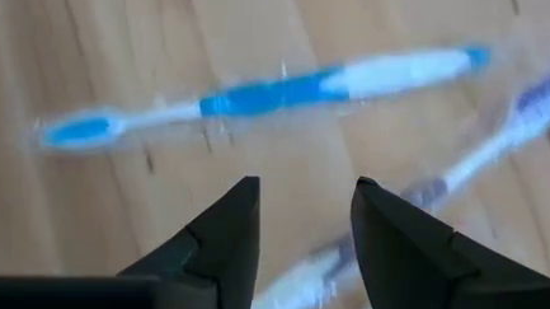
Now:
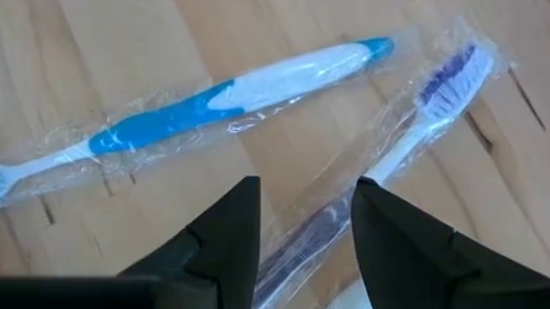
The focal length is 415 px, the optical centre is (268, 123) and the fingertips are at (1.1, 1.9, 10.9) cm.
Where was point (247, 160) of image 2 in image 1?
[341, 143]
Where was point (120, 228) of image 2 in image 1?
[215, 185]
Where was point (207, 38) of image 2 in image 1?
[318, 26]
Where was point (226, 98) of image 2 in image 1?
[335, 82]
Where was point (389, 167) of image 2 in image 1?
[471, 169]
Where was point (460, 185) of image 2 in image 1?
[535, 195]
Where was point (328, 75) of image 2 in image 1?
[429, 76]
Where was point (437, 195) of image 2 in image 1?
[512, 203]
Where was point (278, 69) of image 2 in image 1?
[385, 64]
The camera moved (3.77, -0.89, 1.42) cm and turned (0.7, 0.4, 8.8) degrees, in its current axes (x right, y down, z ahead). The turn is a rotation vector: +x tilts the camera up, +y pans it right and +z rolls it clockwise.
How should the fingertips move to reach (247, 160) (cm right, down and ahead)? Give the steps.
In image 1: (341, 143)
Lens distortion: small
Without the rotation = (341, 143) rotated by (-0.7, -0.4, -8.8) degrees = (341, 137)
Disparity in x = 341 - 247 = 94 px
Pixels from centre = 341 - 268 = 73 px
Depth = (focal length * move right - pixels from centre * move ahead) / disparity = (415 * 3.77 - 73 * 1.42) / 94 = (1564.55 - 103.66) / 94 = 1460.89 / 94 = 15.5 cm
Right of the camera = (x - centre x) * depth / focal length = (247 - 268) * 15.5 / 415 = -0.8 cm
Down from the camera = (y - centre y) * depth / focal length = (160 - 123) * 15.5 / 415 = 1.4 cm
From the fingertips = (right, down, depth) - fingertips = (-0.8, 1.4, 15.5) - (1.1, 1.9, 10.9) = (-1.9, -0.5, 4.6) cm
If I closed now, would that point be between the fingertips? no
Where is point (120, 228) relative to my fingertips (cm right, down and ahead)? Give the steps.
In image 1: (215, 185)
Lens distortion: small
Without the rotation = (215, 185) rotated by (-0.7, -0.4, -8.8) degrees = (222, 198)
Disparity in x = 222 - 120 = 102 px
Pixels from centre = 222 - 268 = -46 px
Depth = (focal length * move right - pixels from centre * move ahead) / disparity = (415 * 3.77 - (-46) * 1.42) / 102 = (1564.55 - (-65.32)) / 102 = 1629.87 / 102 = 16.0 cm
Right of the camera = (x - centre x) * depth / focal length = (120 - 268) * 16.0 / 415 = -5.7 cm
Down from the camera = (y - centre y) * depth / focal length = (228 - 123) * 16.0 / 415 = 4.0 cm
From the fingertips = (right, down, depth) - fingertips = (-5.7, 4.0, 16.0) - (1.1, 1.9, 10.9) = (-6.8, 2.1, 5.1) cm
If I closed now, would that point be between the fingertips? no
